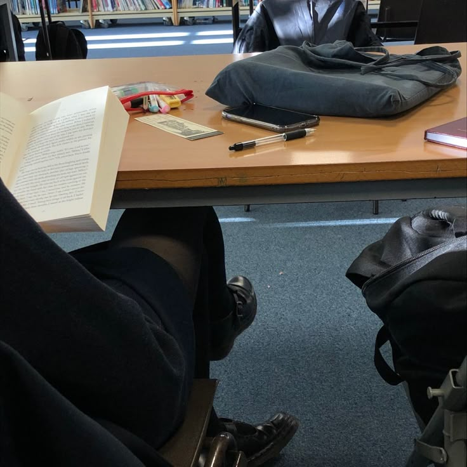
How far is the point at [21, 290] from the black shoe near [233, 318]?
0.88 m

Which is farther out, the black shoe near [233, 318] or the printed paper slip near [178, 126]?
The black shoe

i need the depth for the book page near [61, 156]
1.24 m

